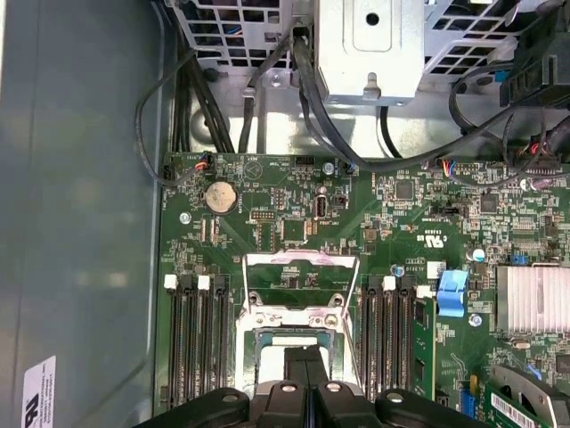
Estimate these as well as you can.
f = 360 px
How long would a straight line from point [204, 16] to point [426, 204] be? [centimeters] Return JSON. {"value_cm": 17.8}
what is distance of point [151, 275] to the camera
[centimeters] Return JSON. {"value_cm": 22.4}
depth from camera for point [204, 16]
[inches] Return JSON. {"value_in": 7.5}
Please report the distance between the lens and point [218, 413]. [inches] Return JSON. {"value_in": 3.7}
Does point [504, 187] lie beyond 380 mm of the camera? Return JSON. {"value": false}
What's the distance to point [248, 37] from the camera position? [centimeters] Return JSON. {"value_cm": 21.0}
